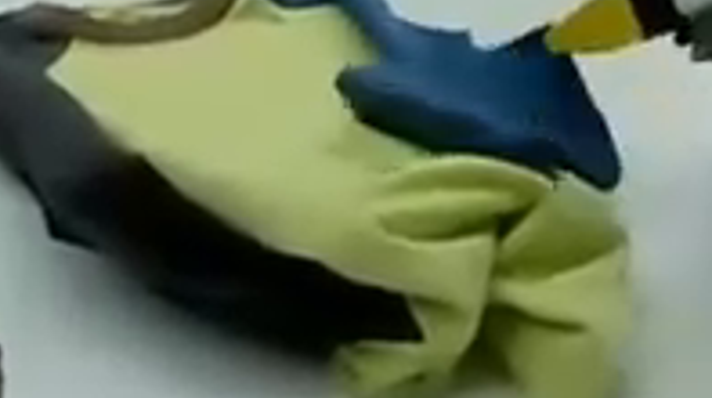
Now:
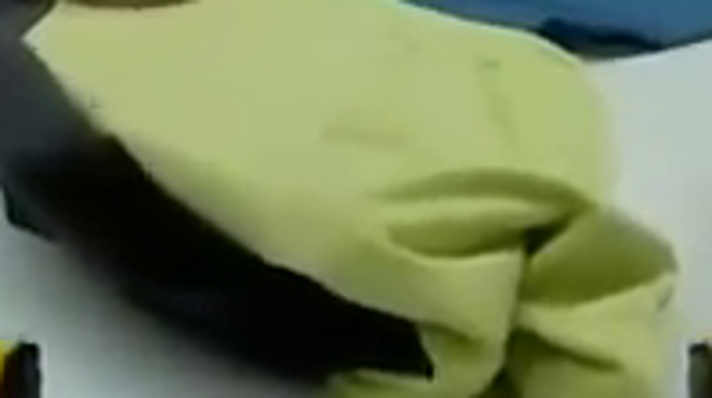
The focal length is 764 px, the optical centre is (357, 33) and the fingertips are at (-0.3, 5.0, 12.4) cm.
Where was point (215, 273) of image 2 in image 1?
[236, 267]
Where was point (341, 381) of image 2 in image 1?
[345, 352]
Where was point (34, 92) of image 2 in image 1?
[63, 121]
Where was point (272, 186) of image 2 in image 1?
[279, 188]
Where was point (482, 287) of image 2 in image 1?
[461, 265]
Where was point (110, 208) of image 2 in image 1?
[140, 217]
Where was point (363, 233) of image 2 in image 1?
[358, 223]
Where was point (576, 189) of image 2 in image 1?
[537, 179]
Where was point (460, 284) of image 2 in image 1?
[443, 262]
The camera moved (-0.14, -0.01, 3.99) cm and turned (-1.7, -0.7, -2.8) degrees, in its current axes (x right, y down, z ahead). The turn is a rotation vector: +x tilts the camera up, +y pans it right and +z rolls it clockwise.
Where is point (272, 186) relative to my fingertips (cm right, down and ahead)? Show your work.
In image 1: (279, 188)
Lens distortion: small
Without the rotation = (279, 188) rotated by (1.7, 0.7, 2.8) degrees = (282, 161)
Disparity in y = 161 − 186 = -25 px
Pixels from centre = 161 − 33 = 128 px
Depth = (focal length × move down − pixels from centre × move ahead) / disparity = (764 × (-0.01) − 128 × 3.99) / (-25) = (-7.64 − 510.72) / (-25) = -518.36 / (-25) = 20.7 cm
Right of the camera = (x − centre x) × depth / focal length = (272 − 357) × 20.7 / 764 = -2.3 cm
Down from the camera = (y − centre y) × depth / focal length = (186 − 33) × 20.7 / 764 = 4.1 cm
From the fingertips = (right, down, depth) − fingertips = (-2.3, 4.1, 20.7) − (-0.3, 5.0, 12.4) = (-2.0, -0.9, 8.3) cm
Between the fingers? no
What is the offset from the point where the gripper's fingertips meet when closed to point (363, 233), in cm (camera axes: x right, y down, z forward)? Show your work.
In image 1: (358, 223)
Lens distortion: small
Without the rotation = (358, 223) rotated by (1.7, 0.7, 2.8) degrees = (359, 199)
Disparity in y = 199 − 233 = -34 px
Pixels from centre = 199 − 33 = 166 px
Depth = (focal length × move down − pixels from centre × move ahead) / disparity = (764 × (-0.01) − 166 × 3.99) / (-34) = (-7.64 − 662.34) / (-34) = -669.98 / (-34) = 19.7 cm
Right of the camera ≈ 0.1 cm
Down from the camera ≈ 5.3 cm
From the fingertips = (right, down, depth) − fingertips = (0.1, 5.3, 19.7) − (-0.3, 5.0, 12.4) = (0.4, 0.3, 7.3) cm
Between the fingers? no
